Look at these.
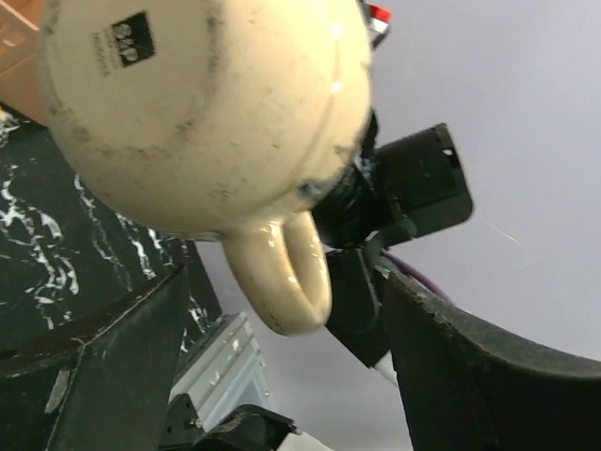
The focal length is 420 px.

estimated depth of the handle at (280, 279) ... 0.124 metres
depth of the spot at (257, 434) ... 0.352 metres
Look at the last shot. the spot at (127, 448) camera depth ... 0.094 metres
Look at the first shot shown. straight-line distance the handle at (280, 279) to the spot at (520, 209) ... 0.476 metres
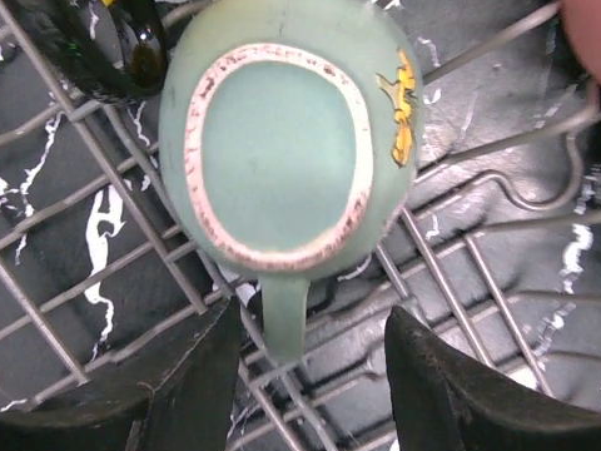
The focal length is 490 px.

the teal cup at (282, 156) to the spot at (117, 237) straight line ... 0.111 metres
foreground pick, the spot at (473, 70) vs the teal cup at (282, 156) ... The teal cup at (282, 156)
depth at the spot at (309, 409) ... 0.191 metres
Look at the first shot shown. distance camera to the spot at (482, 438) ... 0.073 metres
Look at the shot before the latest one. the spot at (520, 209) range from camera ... 0.514 metres
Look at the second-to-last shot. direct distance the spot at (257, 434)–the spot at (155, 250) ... 0.255 metres
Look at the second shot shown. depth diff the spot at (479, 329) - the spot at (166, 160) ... 0.071 metres
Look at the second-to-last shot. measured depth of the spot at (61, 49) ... 0.103 metres
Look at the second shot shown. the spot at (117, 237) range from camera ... 0.192 metres
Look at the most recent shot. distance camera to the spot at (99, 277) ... 0.184 metres
